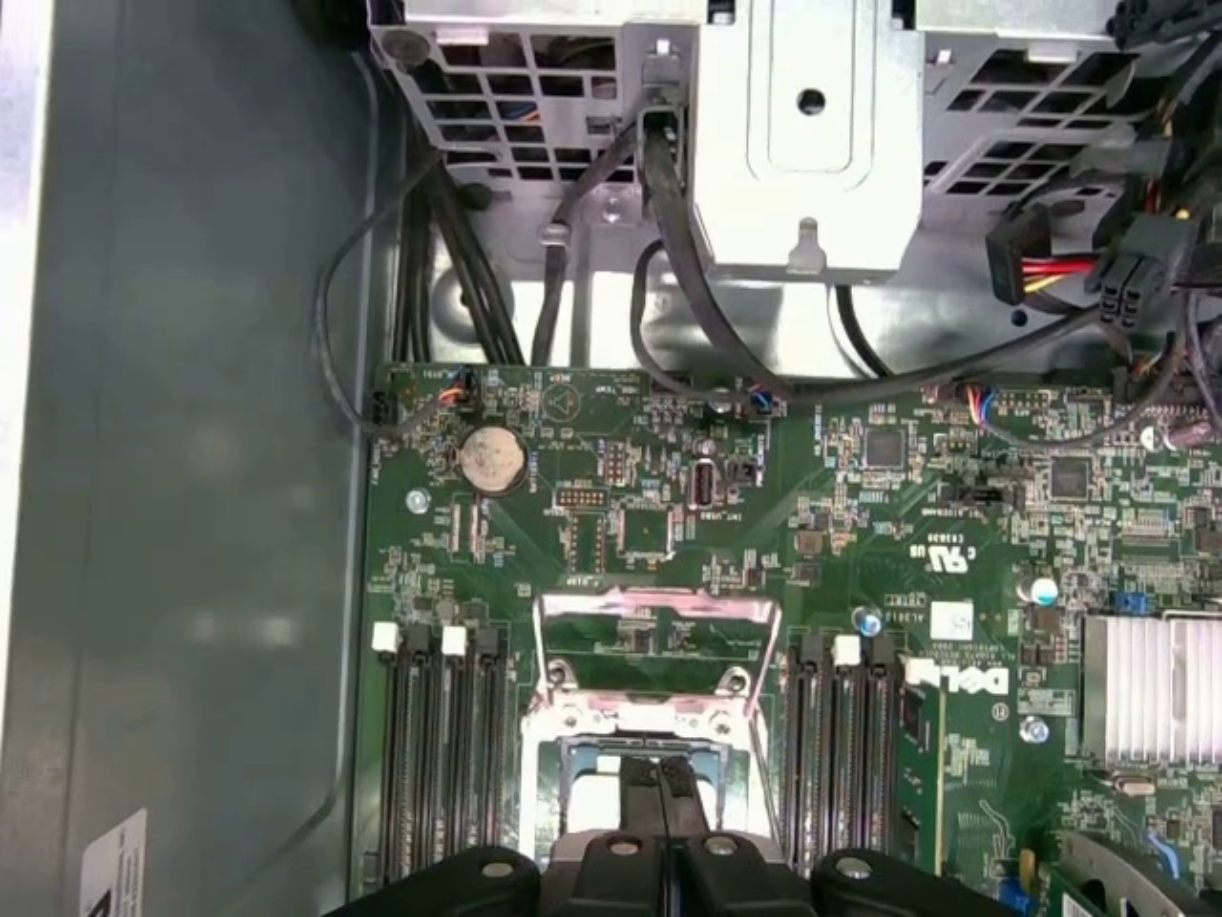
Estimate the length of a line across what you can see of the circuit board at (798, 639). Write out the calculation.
True span ≈ 21.9 cm
Opposite edges: (366, 626), (1082, 649)
Span in pixels = √((1082 - 366)² + (649 - 626)²) = 716 px
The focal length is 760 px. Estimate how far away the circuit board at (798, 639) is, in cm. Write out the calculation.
Distance = focal length · true span / span in pixels = 760 · 21.9 / 716 = 23.2 cm
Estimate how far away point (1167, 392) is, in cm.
23.0
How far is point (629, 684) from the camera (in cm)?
23.5
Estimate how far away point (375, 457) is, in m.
0.240
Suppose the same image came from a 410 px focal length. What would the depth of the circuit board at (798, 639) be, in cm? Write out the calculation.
Distance = focal length · true span / span in pixels = 410 · 21.9 / 716 = 12.5 cm
